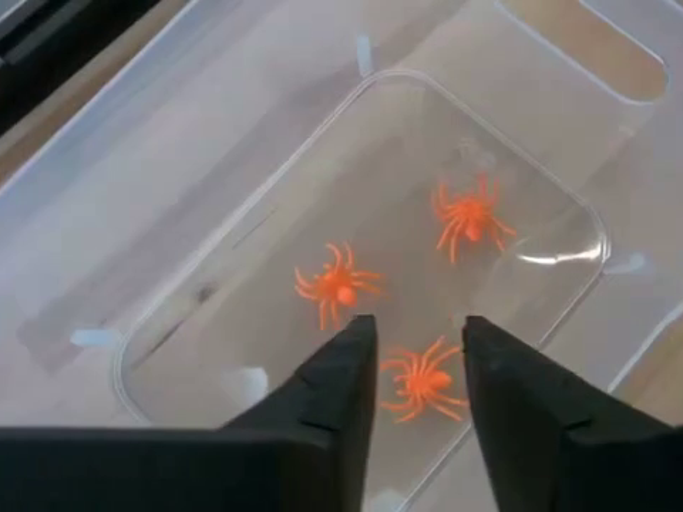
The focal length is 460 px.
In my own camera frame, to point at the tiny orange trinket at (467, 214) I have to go up.
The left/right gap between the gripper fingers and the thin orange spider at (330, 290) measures 3.1 cm left.
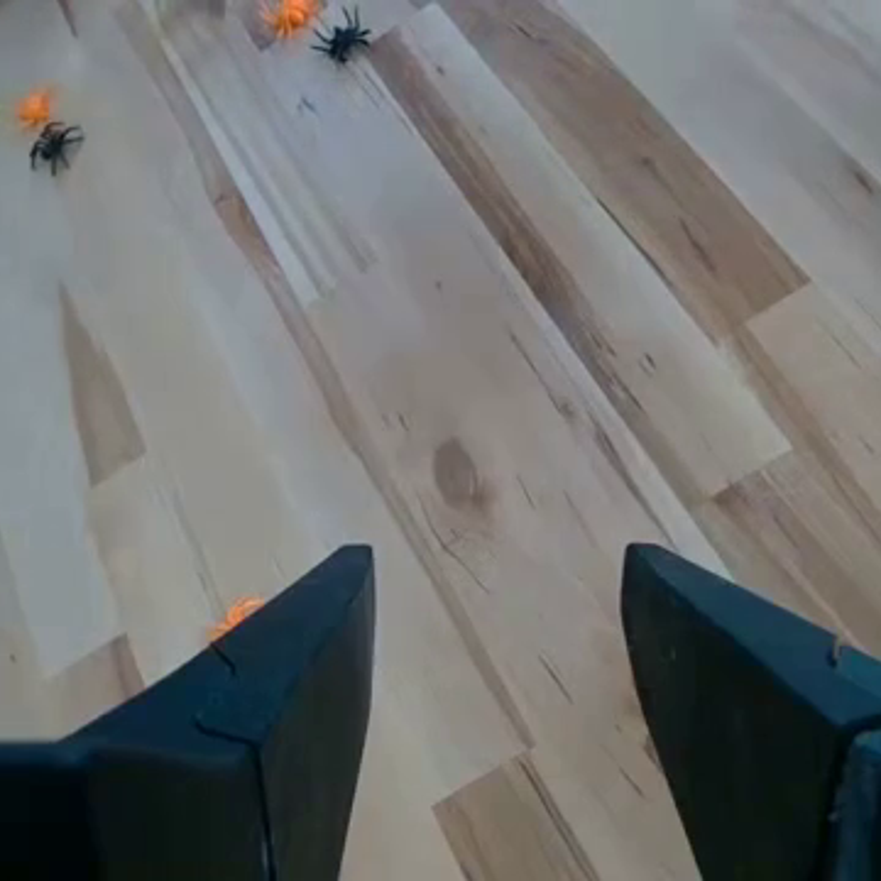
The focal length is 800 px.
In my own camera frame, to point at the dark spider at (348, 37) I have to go up.
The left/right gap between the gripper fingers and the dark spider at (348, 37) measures 5.5 cm left.
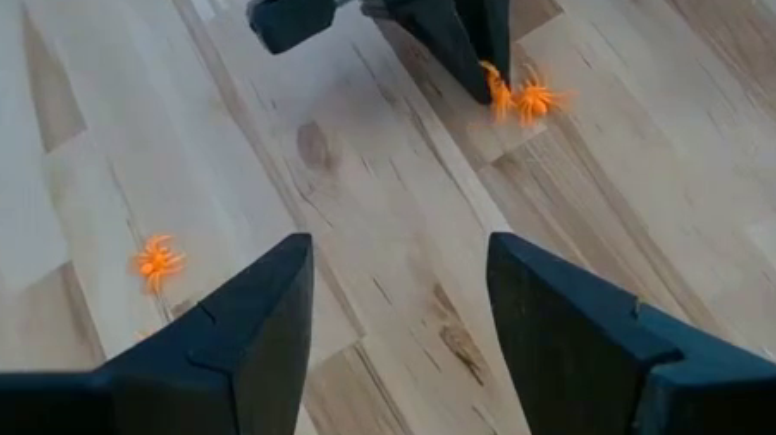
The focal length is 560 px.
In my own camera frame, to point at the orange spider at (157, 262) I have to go down.
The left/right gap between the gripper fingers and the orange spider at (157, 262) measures 12.1 cm left.
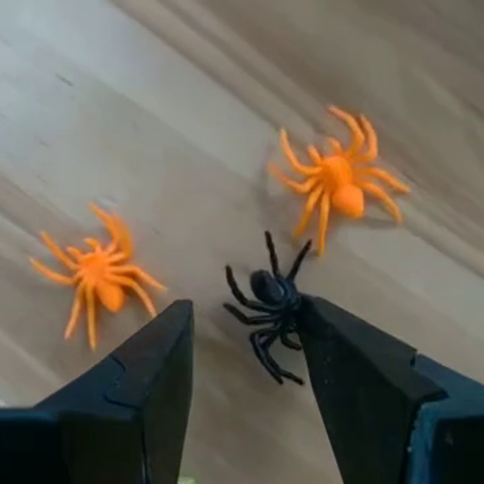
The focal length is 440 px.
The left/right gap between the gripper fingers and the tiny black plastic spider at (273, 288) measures 0.5 cm right.
